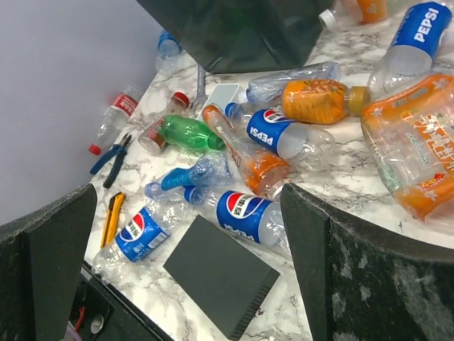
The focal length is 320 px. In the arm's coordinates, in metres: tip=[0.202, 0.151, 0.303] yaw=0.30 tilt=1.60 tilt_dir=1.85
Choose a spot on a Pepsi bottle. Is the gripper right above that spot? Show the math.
Pepsi bottle: at (251, 216)
Where the gripper would land: (358, 321)
Gap right in the picture ≈ -0.078 m
Gap up in the picture ≈ 0.121 m
Picture right, in the arm's axes = (cos(yaw), sin(yaw)) = (cos(0.30), sin(0.30)) = (0.955, 0.296)
Picture up, in the arm's axes = (-sin(yaw), cos(yaw)) = (-0.296, 0.955)
Move = gap right × picture right + gap up × picture up = -0.078 × (0.955, 0.296) + 0.121 × (-0.296, 0.955) = (-0.110, 0.092) m
Target = tip + move = (0.202, 0.151) + (-0.110, 0.092) = (0.092, 0.243) m
Length of the move = √((-0.110)² + 0.092²) = 0.143 m
Lined up (within 0.02 m)? 0.143 ≥ 0.02, so no
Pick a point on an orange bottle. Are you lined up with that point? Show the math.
Orange bottle: at (263, 171)
Where the gripper would land: (358, 321)
Gap right in the picture ≈ -0.051 m
Gap up in the picture ≈ 0.185 m
Picture right, in the arm's axes = (cos(yaw), sin(yaw)) = (cos(0.30), sin(0.30)) = (0.955, 0.296)
Picture up, in the arm's axes = (-sin(yaw), cos(yaw)) = (-0.296, 0.955)
Move = gap right × picture right + gap up × picture up = -0.051 × (0.955, 0.296) + 0.185 × (-0.296, 0.955) = (-0.103, 0.162) m
Target = tip + move = (0.202, 0.151) + (-0.103, 0.162) = (0.099, 0.313) m
Length of the move = √((-0.103)² + 0.162²) = 0.192 m
Lined up (within 0.02 m)? 0.192 ≥ 0.02, so no
